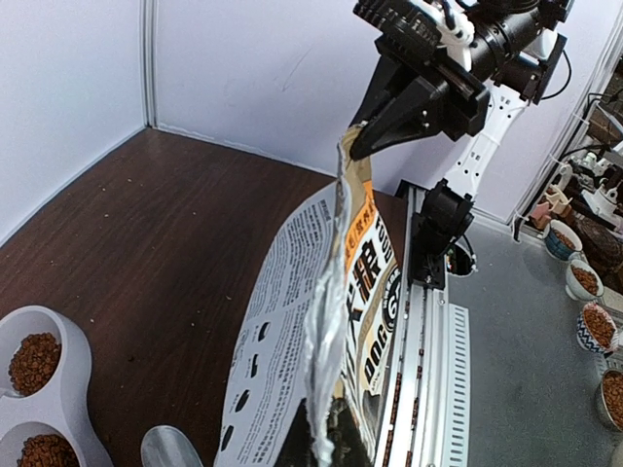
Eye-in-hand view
viewer distance to the bag at (x=291, y=321):
21.1cm
foreground pick, the surface at (x=359, y=35) vs the surface at (x=391, y=134):
the surface at (x=391, y=134)
depth excess of the surface at (x=553, y=300) over the surface at (x=183, y=314):
15.7cm
viewer distance to the surface at (x=79, y=301):
38.9cm
the surface at (x=498, y=237) camera distance:
69.6cm
the surface at (x=581, y=251) depth from viewpoint:
64.6cm
dist the surface at (x=581, y=251) to the surface at (x=391, y=134):
73.5cm
